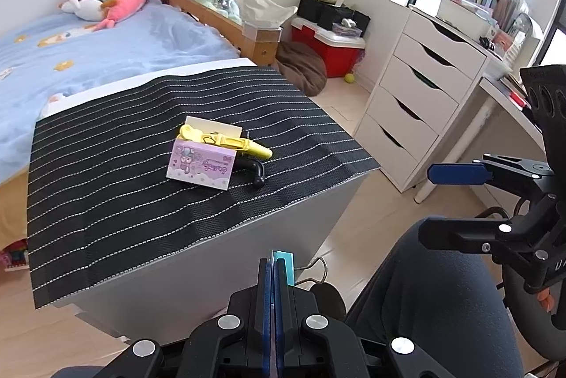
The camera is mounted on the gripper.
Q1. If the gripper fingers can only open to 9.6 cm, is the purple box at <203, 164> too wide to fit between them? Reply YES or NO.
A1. NO

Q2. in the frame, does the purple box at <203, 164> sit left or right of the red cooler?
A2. left

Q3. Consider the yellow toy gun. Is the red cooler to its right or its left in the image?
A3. right

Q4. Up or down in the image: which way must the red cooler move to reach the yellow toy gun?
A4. down

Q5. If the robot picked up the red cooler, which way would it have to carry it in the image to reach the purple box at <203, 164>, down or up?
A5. down

